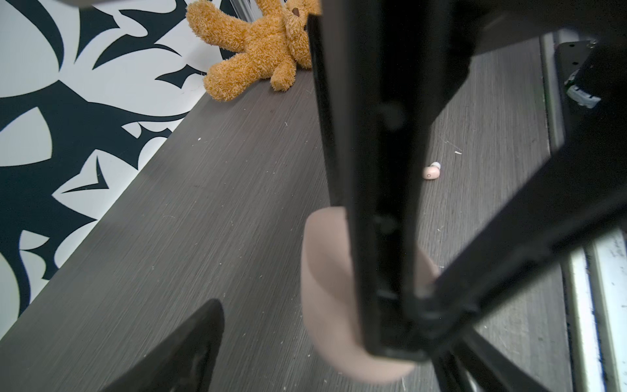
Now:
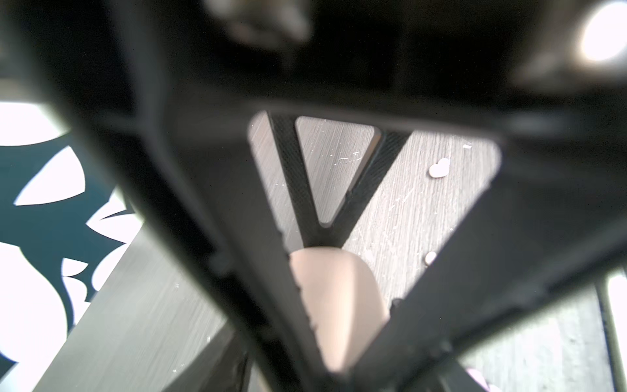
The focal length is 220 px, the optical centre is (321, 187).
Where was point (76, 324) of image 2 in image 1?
[31, 303]
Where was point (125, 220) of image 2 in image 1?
[96, 194]
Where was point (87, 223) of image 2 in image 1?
[53, 195]
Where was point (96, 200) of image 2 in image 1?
[67, 170]
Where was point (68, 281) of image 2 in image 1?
[25, 255]
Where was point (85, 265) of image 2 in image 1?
[46, 239]
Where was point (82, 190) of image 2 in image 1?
[48, 157]
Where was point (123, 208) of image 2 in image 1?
[95, 181]
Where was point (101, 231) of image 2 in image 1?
[69, 204]
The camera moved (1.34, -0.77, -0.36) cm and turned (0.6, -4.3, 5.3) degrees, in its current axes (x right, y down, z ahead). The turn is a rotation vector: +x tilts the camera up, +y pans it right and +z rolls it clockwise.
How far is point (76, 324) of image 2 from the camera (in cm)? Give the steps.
Same point in image 1: (31, 303)
Lens distortion: small, but non-square pixels can throw off triangulation
Depth by eye ≈ 41.7 cm
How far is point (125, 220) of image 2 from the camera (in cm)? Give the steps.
Same point in image 1: (96, 194)
Lens distortion: small
Corrected for the turn = (96, 194) rotated by (-0.6, 4.3, -5.3) degrees = (129, 214)
Disparity in y = 214 - 220 = -6 px, too small to triangulate
Depth by eye ≈ 50.3 cm
